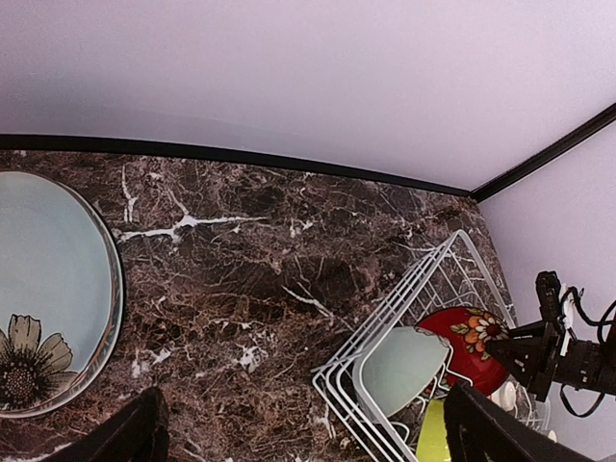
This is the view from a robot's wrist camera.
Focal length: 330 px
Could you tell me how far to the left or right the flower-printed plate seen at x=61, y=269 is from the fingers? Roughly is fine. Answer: 193 mm to the left.
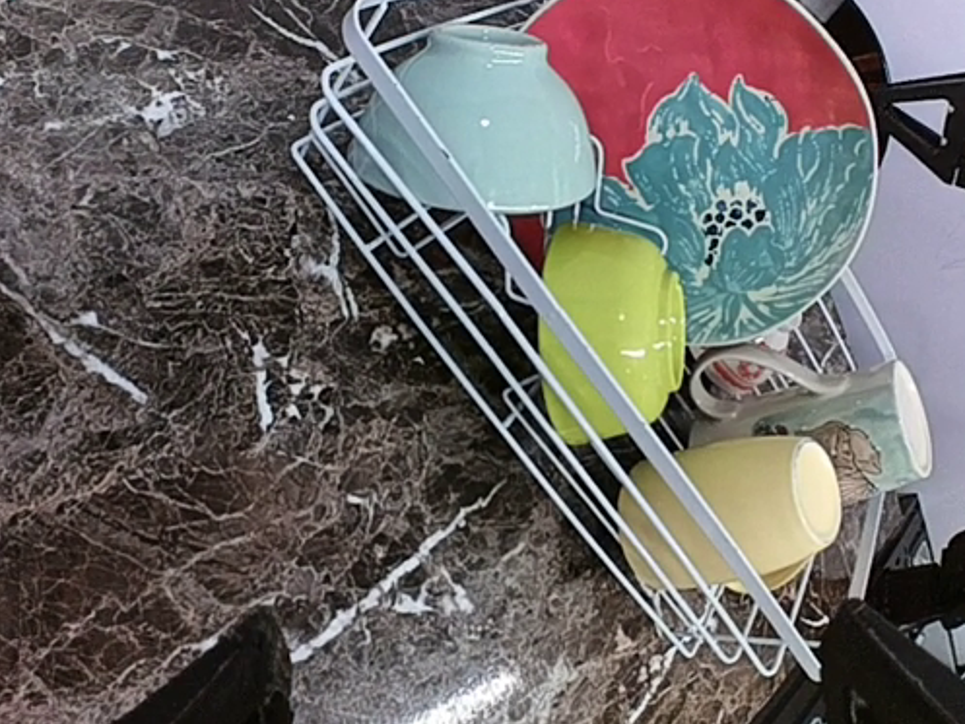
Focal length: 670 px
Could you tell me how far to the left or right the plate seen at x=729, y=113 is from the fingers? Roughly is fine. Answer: 93 mm to the right.
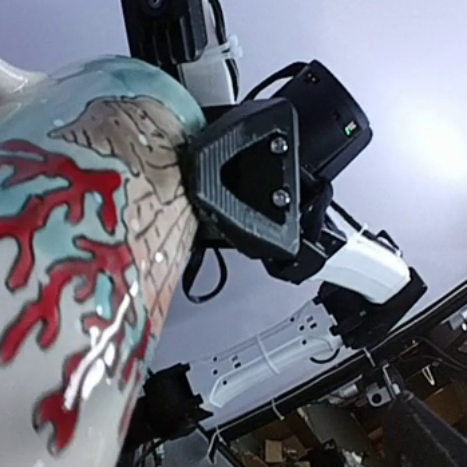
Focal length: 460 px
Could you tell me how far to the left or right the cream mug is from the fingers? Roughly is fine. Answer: 34 mm to the left.
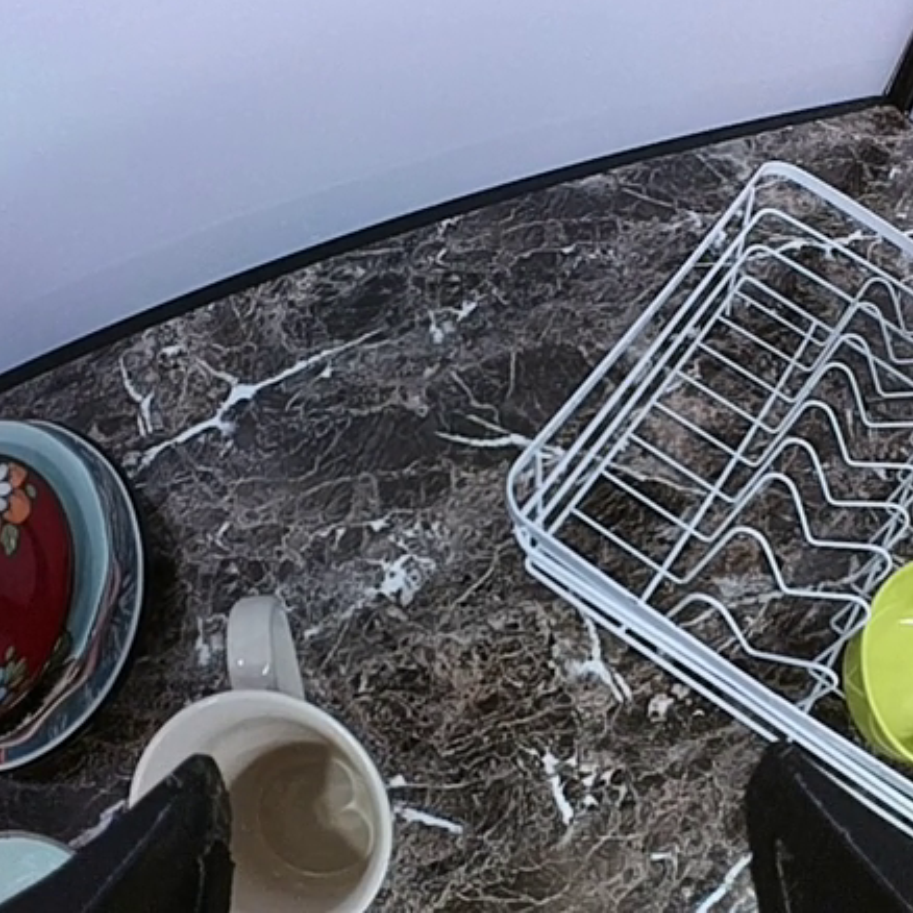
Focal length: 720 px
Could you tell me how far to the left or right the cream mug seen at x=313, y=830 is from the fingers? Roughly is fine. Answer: 83 mm to the left.
